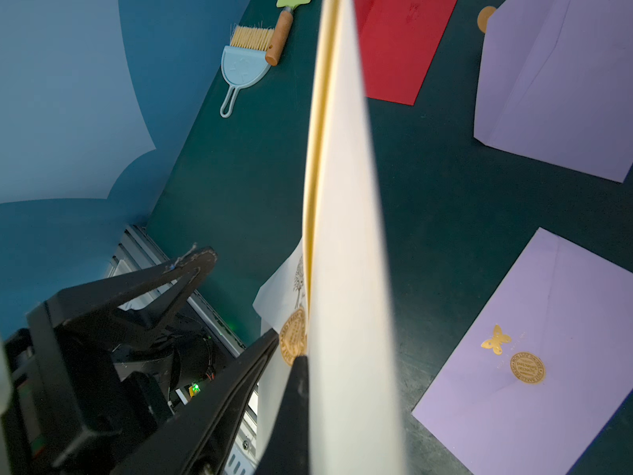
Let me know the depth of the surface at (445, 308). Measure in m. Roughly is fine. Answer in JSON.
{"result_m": 0.30}
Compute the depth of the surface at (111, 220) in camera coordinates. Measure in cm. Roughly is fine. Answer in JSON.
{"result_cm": 51}
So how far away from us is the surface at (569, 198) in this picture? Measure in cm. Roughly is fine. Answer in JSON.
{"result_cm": 27}
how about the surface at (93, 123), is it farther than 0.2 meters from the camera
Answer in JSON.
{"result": true}
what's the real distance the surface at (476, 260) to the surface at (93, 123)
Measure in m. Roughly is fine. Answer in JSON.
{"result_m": 0.58}
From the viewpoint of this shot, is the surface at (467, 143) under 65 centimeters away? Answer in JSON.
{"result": true}
